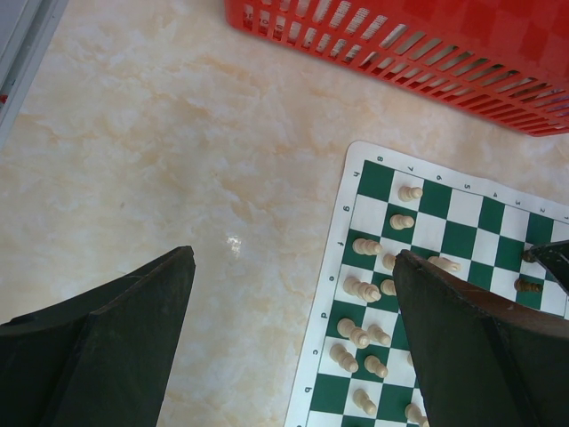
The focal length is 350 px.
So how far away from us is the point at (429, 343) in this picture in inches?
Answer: Somewhere near 4.3 in.
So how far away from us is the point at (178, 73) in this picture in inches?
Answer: Somewhere near 13.0 in.
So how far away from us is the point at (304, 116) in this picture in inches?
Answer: Somewhere near 14.0 in.
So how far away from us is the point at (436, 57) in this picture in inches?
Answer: Somewhere near 12.2 in.
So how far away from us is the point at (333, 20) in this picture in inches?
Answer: Somewhere near 11.0 in.
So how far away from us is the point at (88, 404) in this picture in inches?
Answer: Somewhere near 3.0 in.
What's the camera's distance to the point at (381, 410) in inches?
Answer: The depth is 14.1 in.
